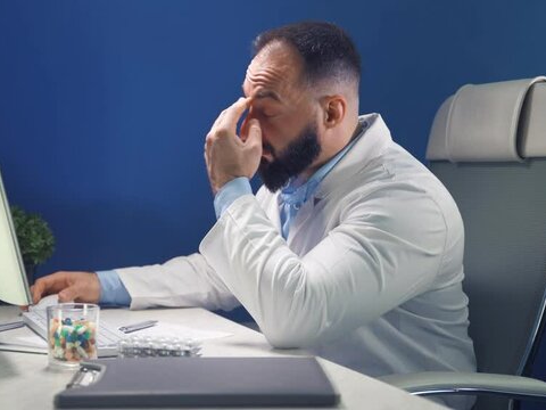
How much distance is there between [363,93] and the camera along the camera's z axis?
2.54 m

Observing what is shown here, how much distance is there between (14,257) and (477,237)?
100 centimetres

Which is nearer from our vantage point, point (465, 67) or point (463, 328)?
point (463, 328)

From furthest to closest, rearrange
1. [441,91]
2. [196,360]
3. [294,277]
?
1. [441,91]
2. [294,277]
3. [196,360]

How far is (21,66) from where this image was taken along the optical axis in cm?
222

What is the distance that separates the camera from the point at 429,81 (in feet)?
8.50

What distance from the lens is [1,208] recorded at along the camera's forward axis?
50.5 inches

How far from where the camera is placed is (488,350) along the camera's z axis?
178cm

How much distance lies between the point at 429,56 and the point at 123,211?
99cm

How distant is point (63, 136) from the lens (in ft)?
7.46

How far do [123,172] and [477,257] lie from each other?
0.96m

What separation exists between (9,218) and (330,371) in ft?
1.68

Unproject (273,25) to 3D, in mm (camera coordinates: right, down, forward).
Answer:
(1, -493, 2444)

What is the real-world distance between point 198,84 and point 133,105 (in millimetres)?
184

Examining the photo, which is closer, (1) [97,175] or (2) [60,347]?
(2) [60,347]

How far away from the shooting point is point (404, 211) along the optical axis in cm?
167

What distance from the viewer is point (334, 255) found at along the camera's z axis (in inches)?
61.1

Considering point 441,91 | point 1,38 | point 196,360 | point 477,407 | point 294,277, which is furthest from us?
point 441,91

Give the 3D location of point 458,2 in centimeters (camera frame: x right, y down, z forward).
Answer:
(54, -59, 261)

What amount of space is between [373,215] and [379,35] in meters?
1.04

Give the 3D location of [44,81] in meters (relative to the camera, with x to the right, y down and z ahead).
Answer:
(-0.58, -0.31, 2.25)

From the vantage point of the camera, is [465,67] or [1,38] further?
[465,67]

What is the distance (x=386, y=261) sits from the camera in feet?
5.26
